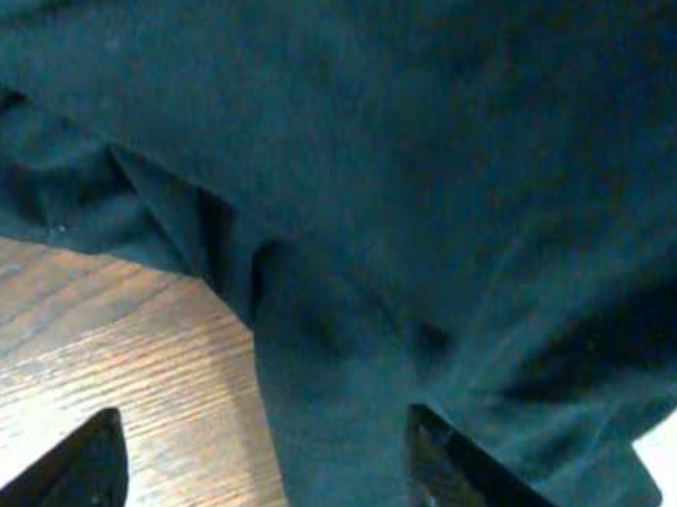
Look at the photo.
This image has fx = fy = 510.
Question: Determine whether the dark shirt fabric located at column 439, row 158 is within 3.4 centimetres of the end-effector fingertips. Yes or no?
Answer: No.

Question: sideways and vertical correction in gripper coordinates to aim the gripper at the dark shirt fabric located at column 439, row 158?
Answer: Right by 4.2 centimetres, up by 3.9 centimetres.

